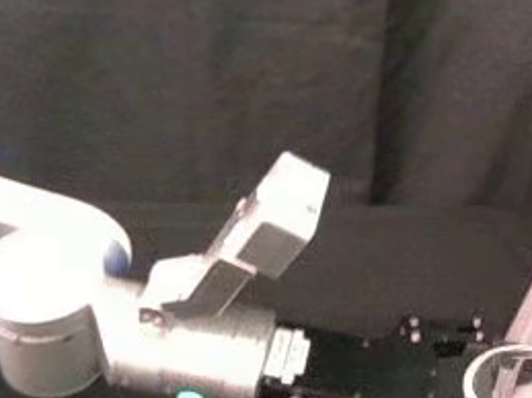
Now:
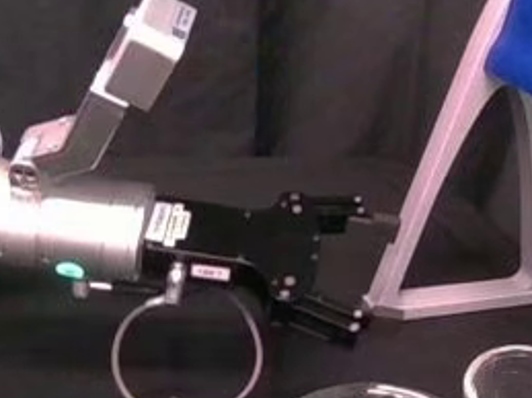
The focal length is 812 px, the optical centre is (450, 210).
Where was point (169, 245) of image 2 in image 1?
[287, 381]
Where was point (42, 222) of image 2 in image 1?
[166, 357]
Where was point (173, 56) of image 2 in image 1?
[305, 236]
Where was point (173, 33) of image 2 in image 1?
[306, 210]
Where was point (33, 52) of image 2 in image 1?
[162, 101]
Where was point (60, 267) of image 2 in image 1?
[181, 395]
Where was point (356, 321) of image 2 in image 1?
out of view
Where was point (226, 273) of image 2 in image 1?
out of view
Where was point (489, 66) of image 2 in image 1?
out of view
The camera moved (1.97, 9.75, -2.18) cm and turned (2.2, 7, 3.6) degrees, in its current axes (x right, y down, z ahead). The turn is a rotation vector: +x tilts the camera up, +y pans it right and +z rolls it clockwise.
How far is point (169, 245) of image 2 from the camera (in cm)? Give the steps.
In image 1: (287, 381)
Lens distortion: small
Corrected for the turn = (287, 381) rotated by (-2.2, -7, -3.6) degrees = (191, 434)
Parallax in y = 434 - 245 = 189 px
Pixels from centre = 434 - 210 = 224 px
Depth = (focal length × move down - pixels from centre × move ahead) / parallax = (812 × 9.75 - 224 × (-2.18)) / 189 = (7917 - (-488.32)) / 189 = 8405.32 / 189 = 44.5 cm
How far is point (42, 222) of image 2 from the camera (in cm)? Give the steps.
In image 1: (166, 357)
Lens distortion: small
Corrected for the turn = (166, 357) rotated by (-2.2, -7, -3.6) degrees = (58, 420)
Parallax in y = 420 - 222 = 198 px
Pixels from centre = 420 - 210 = 210 px
Depth = (focal length × move down - pixels from centre × move ahead) / parallax = (812 × 9.75 - 210 × (-2.18)) / 198 = (7917 - (-457.8)) / 198 = 8374.8 / 198 = 42.3 cm
